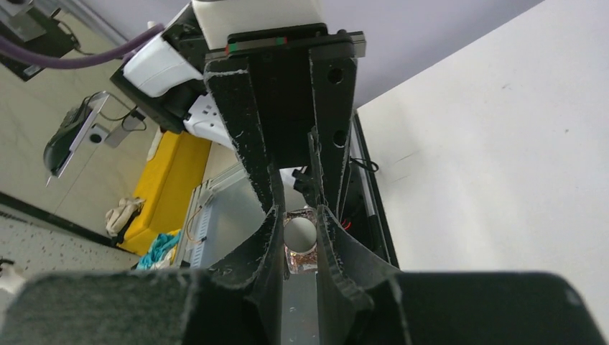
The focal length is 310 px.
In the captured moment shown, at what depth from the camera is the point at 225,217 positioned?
80.3cm

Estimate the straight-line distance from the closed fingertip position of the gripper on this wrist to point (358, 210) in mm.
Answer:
413

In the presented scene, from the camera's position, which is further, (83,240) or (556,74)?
(83,240)

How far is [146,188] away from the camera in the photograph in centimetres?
246.3

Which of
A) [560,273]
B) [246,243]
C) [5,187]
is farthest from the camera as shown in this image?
[5,187]

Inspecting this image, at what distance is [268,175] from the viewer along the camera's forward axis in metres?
0.17

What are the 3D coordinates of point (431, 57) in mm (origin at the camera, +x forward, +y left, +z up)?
(689, -284, 264)

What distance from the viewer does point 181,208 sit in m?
2.43

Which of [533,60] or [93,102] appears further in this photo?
[93,102]

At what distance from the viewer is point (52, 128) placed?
2246 millimetres

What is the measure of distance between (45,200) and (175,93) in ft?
7.35

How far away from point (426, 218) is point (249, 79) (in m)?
0.40

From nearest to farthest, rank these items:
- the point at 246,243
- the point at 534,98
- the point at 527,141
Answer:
1. the point at 246,243
2. the point at 527,141
3. the point at 534,98

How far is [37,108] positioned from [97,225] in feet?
3.07

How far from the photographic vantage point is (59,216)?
2082 mm

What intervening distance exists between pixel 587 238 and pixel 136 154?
301.7cm

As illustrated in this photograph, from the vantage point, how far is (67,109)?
7.823ft

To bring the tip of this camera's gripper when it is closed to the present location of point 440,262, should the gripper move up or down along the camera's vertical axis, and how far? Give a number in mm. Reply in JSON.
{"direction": "down", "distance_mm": 101}

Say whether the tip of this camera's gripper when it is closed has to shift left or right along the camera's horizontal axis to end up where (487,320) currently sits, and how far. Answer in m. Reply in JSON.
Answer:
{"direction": "right", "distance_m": 0.020}

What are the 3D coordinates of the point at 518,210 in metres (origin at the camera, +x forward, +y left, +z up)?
(0.396, -0.276, -0.046)

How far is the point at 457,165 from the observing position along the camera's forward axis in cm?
48.4

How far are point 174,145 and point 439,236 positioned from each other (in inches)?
102.86

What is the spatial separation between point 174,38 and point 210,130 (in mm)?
198

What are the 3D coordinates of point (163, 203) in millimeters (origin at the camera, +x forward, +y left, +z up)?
(2325, 1066, -210)

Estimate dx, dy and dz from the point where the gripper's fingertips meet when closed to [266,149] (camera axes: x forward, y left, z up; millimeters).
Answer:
(14, 19, 31)

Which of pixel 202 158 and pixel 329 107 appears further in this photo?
pixel 202 158

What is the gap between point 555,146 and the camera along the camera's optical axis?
0.41 metres
